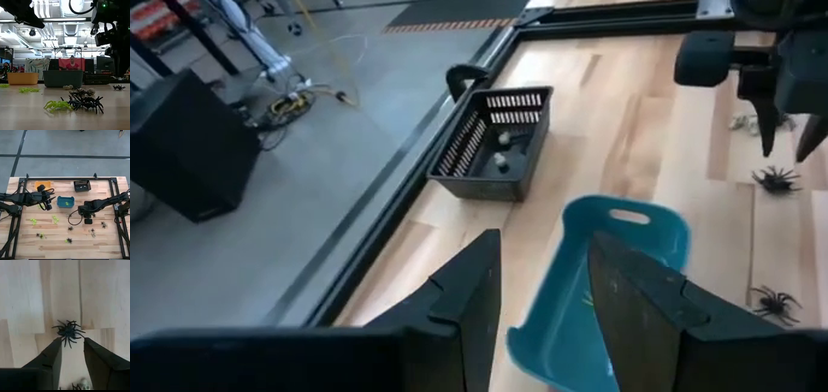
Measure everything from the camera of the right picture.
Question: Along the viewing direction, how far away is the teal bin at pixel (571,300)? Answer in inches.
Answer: 13.2 in

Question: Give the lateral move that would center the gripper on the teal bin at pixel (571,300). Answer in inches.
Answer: right: 1.6 in

